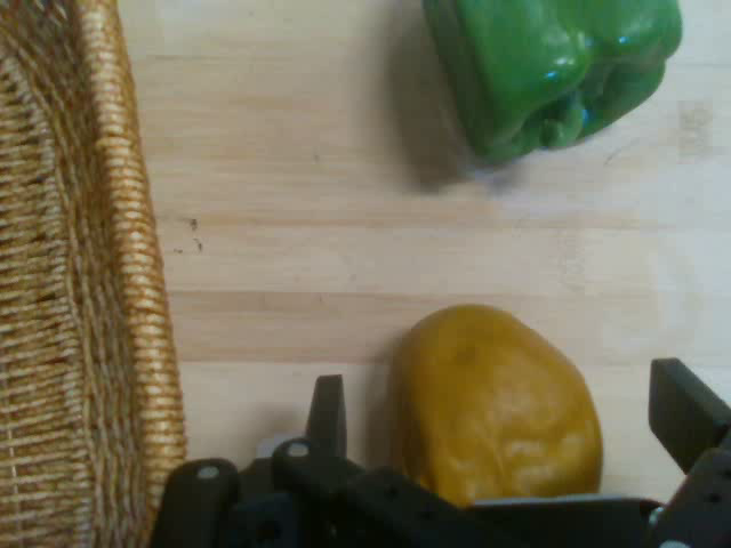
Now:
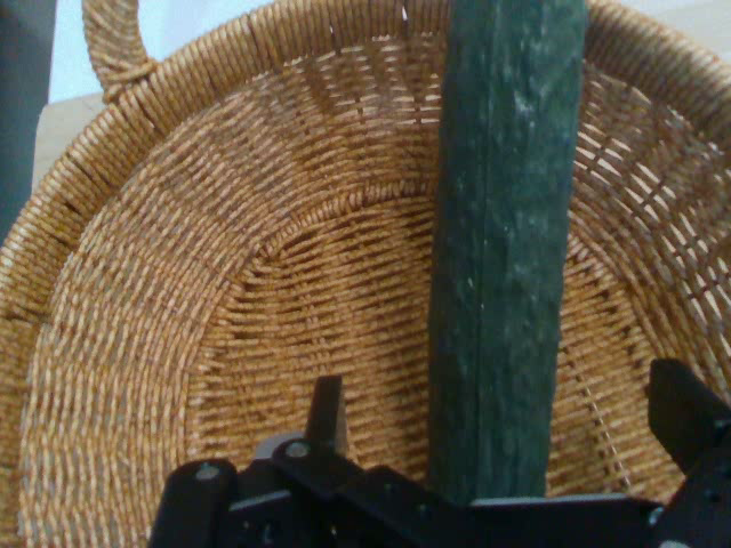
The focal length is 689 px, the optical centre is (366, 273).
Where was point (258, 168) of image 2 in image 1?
out of view
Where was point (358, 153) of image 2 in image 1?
out of view
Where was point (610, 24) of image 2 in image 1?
out of view
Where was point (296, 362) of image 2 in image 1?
out of view
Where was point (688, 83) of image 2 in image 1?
out of view
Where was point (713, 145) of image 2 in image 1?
out of view
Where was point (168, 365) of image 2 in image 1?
out of view
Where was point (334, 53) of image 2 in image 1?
out of view
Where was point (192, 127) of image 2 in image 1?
out of view
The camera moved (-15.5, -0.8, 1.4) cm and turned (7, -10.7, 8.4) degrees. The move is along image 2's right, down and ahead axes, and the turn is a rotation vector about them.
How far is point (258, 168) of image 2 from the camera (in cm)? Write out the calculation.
In image 1: out of view, so can't triangulate
Depth by eye ≈ 26.8 cm
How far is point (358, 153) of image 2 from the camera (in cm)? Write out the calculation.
In image 1: out of view, so can't triangulate
Depth by eye ≈ 27.2 cm
